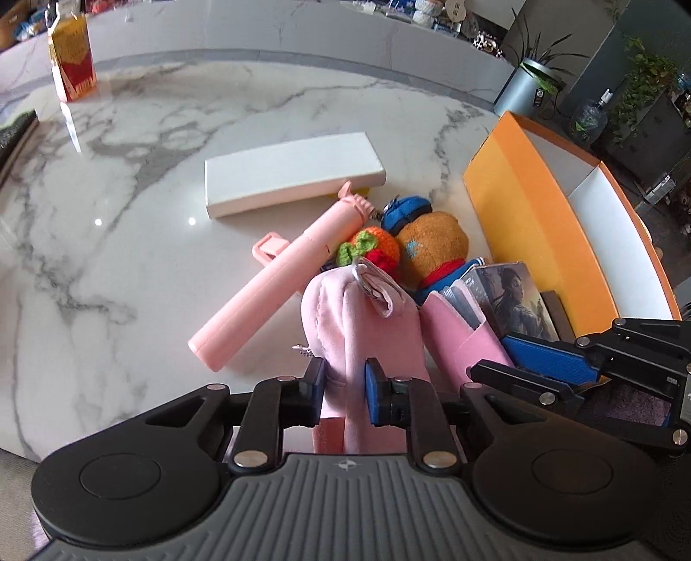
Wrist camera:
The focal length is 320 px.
- depth check: the point at (562, 257) vs the point at (225, 39), which is farther
- The point at (225, 39) is the more distant one.
- The point at (303, 101) and the point at (310, 484): which is further from the camera?
- The point at (303, 101) is farther.
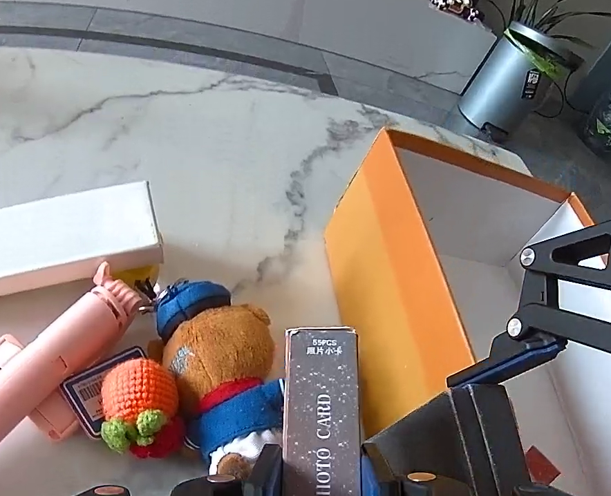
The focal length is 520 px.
- depth check: the point at (321, 373) vs the point at (45, 425), which is farther
- The point at (45, 425) is the more distant one.
- The point at (274, 94) and the point at (88, 479): which is further from the camera?
- The point at (274, 94) is farther.
